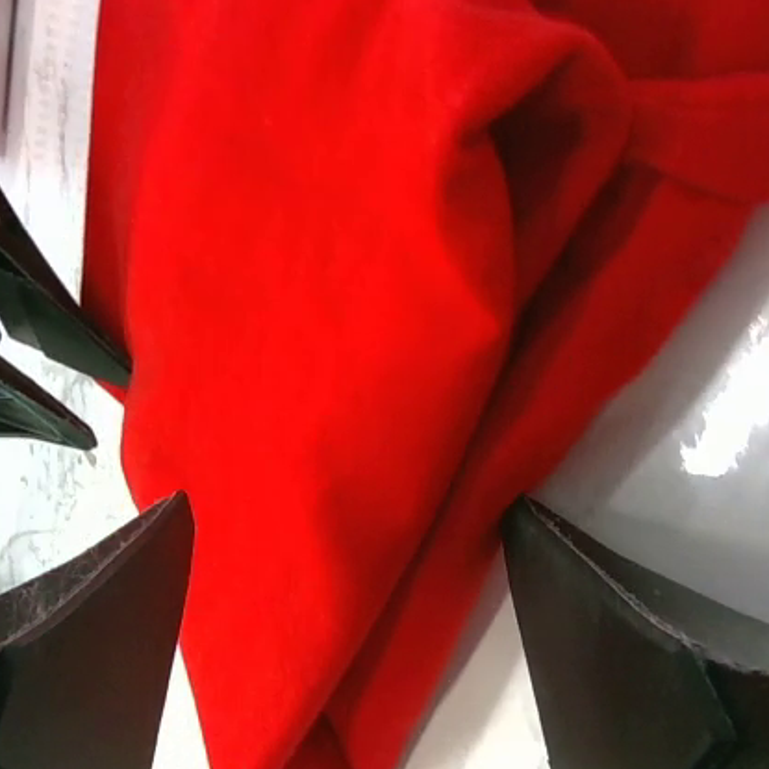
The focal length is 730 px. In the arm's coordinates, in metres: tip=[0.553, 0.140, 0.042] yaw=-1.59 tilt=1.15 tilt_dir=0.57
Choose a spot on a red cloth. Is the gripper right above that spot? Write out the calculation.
Red cloth: at (408, 210)
Spot straight below the gripper: (348, 517)
Offset right in the picture ≈ 0.019 m
Offset up in the picture ≈ 0.058 m
Picture right, in the arm's axes = (cos(yaw), sin(yaw)) = (cos(-1.59), sin(-1.59)) = (-0.019, -1.000)
Picture up, in the arm's axes = (-sin(yaw), cos(yaw)) = (1.000, -0.019)
Move = offset right × picture right + offset up × picture up = 0.019 × (-0.019, -1.000) + 0.058 × (1.000, -0.019) = (0.058, -0.020) m
New position = tip + move = (0.553, 0.140) + (0.058, -0.020) = (0.611, 0.120) m
Length of the move = √(0.058² + (-0.020)²) = 0.061 m
Lined up (within 0.02 m)? 0.061 ≥ 0.02, so no
